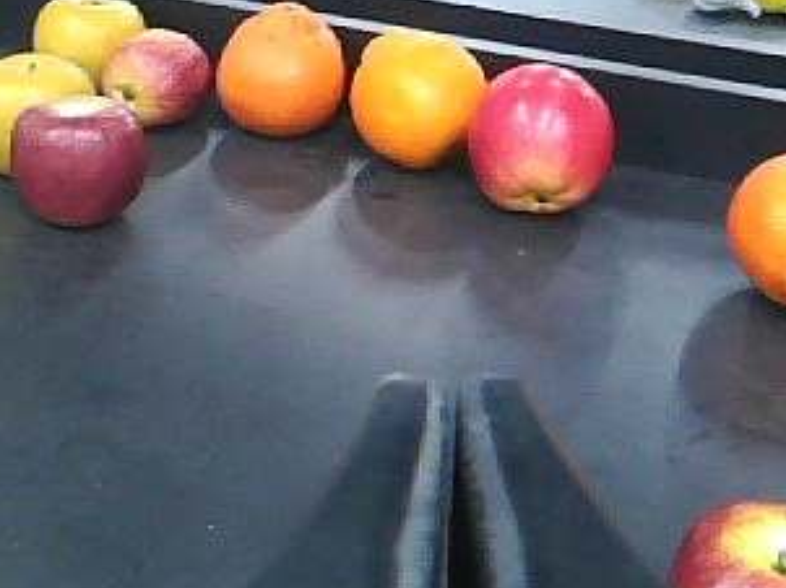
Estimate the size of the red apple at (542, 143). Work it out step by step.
Physical size ≈ 9.7 cm
Opposite edges: (542, 63), (542, 212)
Apparent size = 212 - 63 = 149 px
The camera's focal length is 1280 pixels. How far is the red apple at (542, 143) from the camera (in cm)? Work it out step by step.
Depth = focal length × physical size / apparent size = 1280 × 9.7 / 149 = 83.3 cm
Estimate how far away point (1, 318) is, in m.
0.676
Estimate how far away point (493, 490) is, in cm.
9.4
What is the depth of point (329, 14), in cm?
110.0
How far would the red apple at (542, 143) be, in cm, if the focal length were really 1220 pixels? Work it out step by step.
Depth = focal length × physical size / apparent size = 1220 × 9.7 / 149 = 79.4 cm
